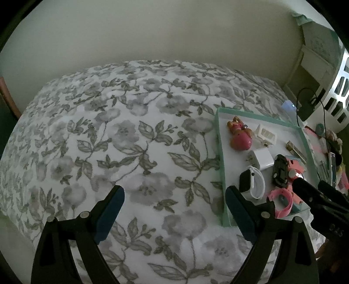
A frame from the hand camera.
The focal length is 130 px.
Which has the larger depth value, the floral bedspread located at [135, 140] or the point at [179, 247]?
My answer is the floral bedspread located at [135, 140].
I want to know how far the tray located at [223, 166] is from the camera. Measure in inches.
The tray located at [223, 166] sits about 8.2 in away.
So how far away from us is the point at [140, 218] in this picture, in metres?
About 0.186 m.
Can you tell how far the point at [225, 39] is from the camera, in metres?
Maybe 0.381 m.
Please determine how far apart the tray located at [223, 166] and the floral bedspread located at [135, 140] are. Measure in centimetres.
Best guess: 17.2 cm.
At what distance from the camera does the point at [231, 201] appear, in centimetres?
It's 9.6 cm away.
